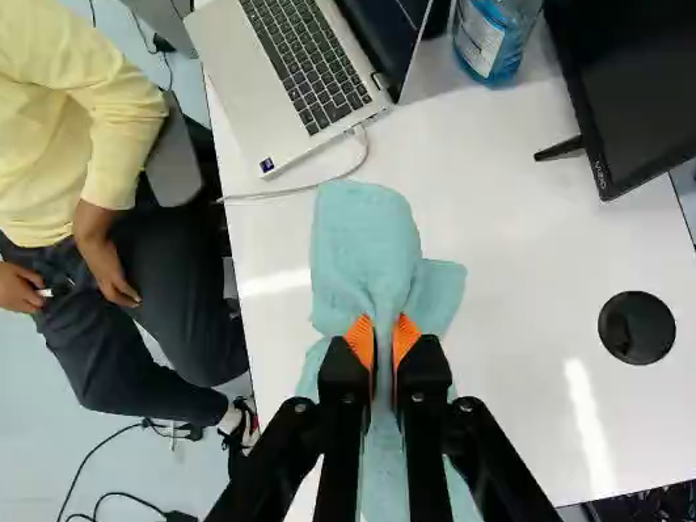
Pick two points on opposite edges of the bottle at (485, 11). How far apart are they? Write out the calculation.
Physical size ≈ 9.8 cm
Edge pixels: (456, 7), (535, 20)
Size in the image = √((535 - 456)² + (20 - 7)²) = 80 px
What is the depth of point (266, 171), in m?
0.45
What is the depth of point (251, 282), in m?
0.44
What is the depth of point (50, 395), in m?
1.34
